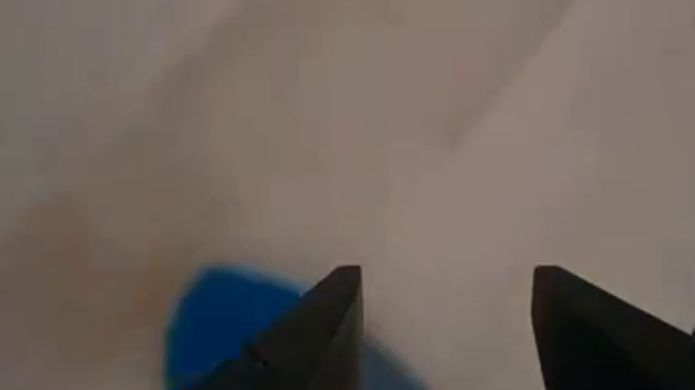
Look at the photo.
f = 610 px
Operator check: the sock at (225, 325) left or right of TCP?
left
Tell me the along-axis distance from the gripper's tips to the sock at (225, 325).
6.9 cm
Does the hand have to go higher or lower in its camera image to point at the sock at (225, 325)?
down
